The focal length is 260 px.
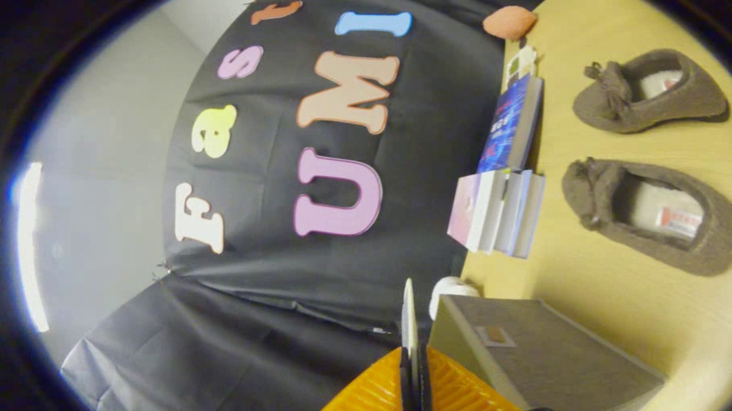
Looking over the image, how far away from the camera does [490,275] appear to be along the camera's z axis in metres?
0.523

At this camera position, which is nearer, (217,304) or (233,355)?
(233,355)

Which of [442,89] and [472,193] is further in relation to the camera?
[442,89]

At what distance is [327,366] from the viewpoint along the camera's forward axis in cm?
67.5

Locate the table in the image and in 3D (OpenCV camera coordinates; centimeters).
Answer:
(615, 286), at (26.0, 8.6, 17.2)

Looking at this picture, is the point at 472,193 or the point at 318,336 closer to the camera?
the point at 472,193

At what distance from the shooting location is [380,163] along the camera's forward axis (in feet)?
2.830

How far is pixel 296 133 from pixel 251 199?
317 millimetres

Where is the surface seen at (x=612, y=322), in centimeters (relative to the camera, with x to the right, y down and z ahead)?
(25.0, 12.7, 15.5)

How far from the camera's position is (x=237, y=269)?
0.966 metres

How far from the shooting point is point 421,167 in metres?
0.845

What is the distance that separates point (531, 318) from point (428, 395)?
23.6cm

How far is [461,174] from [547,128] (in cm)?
43.1

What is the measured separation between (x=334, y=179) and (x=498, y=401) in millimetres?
860

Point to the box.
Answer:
(543, 359)

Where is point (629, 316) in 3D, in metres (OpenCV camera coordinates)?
(0.252, 0.111, 0.135)

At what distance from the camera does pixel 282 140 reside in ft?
2.958

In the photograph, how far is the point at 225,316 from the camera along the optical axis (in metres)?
0.842

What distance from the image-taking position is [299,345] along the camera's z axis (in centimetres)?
75.4
